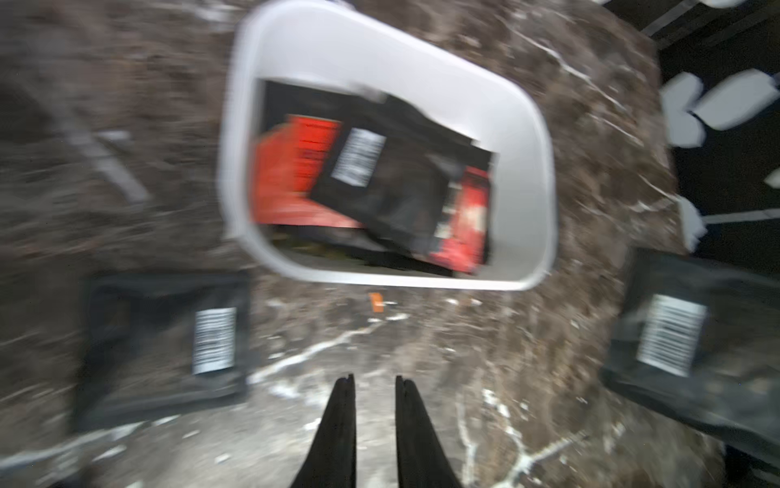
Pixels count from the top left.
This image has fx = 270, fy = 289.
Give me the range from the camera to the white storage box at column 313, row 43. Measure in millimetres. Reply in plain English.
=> From the lens, the white storage box at column 313, row 43 is about 200 millimetres away.
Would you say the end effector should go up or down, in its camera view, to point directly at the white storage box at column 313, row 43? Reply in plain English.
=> To face the white storage box at column 313, row 43 head-on, the arm should shift in its camera frame up.
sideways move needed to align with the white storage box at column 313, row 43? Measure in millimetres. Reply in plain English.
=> The left/right gap between the gripper fingers and the white storage box at column 313, row 43 measures 51 millimetres to the left.
